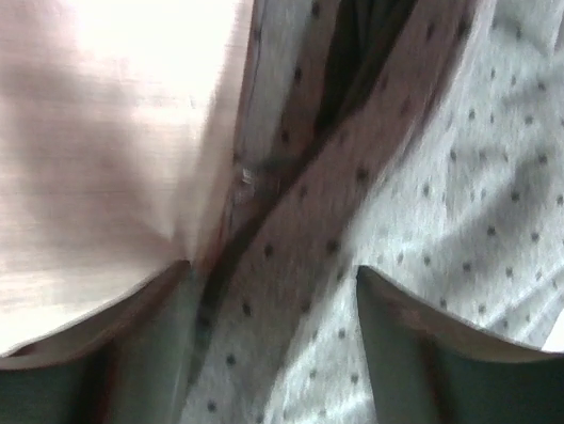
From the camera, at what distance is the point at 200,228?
15.1cm

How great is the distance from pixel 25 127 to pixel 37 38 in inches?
0.89

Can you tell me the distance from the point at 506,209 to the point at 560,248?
0.155 feet

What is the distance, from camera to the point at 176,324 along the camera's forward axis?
0.12 meters

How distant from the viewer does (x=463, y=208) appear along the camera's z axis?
0.22 metres

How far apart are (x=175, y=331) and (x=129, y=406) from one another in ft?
0.12

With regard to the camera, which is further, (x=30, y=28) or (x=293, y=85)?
(x=293, y=85)

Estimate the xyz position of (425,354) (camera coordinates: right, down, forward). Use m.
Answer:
(0.027, 0.026, 0.077)

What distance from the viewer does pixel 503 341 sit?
81mm

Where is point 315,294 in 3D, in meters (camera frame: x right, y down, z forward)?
(0.011, 0.028, 0.143)

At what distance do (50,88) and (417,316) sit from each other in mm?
108

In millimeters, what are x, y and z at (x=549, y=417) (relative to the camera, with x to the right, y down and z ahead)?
(31, 24, 47)

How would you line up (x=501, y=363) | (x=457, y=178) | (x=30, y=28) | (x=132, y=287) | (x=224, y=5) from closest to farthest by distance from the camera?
(x=501, y=363) < (x=30, y=28) < (x=224, y=5) < (x=132, y=287) < (x=457, y=178)

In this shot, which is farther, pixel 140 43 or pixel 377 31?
pixel 377 31

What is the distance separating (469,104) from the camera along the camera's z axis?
7.85 inches

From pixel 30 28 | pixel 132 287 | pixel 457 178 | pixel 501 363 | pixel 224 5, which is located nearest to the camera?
pixel 501 363

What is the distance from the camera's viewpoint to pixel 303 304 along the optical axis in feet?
0.47

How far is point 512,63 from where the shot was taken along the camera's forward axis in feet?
0.68

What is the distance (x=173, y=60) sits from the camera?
0.403 feet

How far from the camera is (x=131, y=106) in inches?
4.79

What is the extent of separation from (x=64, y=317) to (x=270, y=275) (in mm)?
69

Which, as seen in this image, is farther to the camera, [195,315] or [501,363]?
[195,315]

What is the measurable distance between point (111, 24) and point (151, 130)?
31 millimetres
